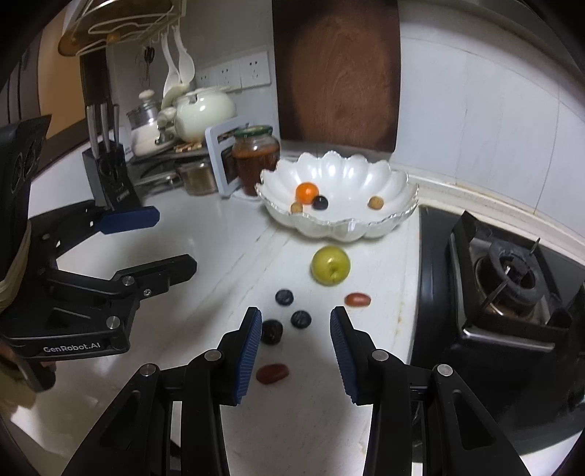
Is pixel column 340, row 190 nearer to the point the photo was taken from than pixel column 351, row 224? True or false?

False.

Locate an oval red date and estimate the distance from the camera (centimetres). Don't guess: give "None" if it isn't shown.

column 357, row 299, 24.9 centimetres

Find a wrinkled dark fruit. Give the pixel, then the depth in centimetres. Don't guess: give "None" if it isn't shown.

column 271, row 331, 21.7 centimetres

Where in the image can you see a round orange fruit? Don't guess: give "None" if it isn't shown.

column 306, row 192

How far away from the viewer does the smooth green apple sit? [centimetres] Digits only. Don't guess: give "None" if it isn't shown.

26.0

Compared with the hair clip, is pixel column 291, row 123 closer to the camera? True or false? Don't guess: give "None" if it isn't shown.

None

